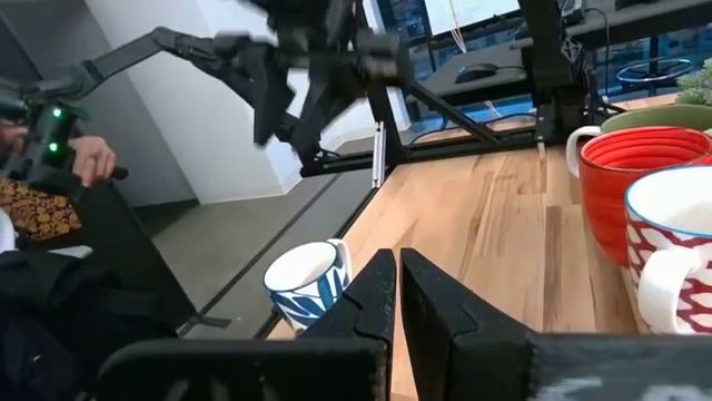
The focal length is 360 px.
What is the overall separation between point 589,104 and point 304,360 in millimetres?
770

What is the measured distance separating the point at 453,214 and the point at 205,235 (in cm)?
302.9

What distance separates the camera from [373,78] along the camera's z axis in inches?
11.40

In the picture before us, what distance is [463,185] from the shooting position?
65.4 centimetres

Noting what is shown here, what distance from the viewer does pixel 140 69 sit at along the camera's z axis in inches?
129.99

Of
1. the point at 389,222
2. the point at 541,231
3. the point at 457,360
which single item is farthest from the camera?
the point at 389,222

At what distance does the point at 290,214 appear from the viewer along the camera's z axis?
9.892 feet

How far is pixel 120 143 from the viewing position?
3800 millimetres

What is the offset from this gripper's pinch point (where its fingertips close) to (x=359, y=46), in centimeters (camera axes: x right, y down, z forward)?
(-1.3, -13.5, 16.2)

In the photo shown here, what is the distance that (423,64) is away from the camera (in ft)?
11.781

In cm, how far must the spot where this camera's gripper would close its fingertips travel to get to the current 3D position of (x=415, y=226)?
47.9

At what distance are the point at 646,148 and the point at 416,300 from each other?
1.147 ft

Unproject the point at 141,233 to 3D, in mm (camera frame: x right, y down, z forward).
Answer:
(-1094, 155, 1774)

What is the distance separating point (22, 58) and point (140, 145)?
2529 millimetres

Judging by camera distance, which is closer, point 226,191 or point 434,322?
point 434,322

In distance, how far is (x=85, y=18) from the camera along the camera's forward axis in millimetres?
3318

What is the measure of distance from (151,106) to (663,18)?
151.48 inches

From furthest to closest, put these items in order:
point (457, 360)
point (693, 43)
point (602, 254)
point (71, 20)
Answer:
point (71, 20)
point (693, 43)
point (602, 254)
point (457, 360)

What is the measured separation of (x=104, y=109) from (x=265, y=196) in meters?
1.903

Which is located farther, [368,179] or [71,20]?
[71,20]

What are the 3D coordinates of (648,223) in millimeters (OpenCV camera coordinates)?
(171, 13, 214)

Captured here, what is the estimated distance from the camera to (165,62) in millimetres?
3164

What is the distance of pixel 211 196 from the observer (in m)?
3.806

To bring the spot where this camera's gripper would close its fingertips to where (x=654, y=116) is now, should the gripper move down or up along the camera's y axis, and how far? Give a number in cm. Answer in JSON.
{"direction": "up", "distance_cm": 10.9}

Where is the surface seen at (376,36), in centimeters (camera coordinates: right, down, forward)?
(1.0, -12.4, 27.0)

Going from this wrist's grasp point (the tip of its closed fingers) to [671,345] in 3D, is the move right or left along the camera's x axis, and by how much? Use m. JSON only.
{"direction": "right", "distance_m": 0.021}

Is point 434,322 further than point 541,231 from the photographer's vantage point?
No
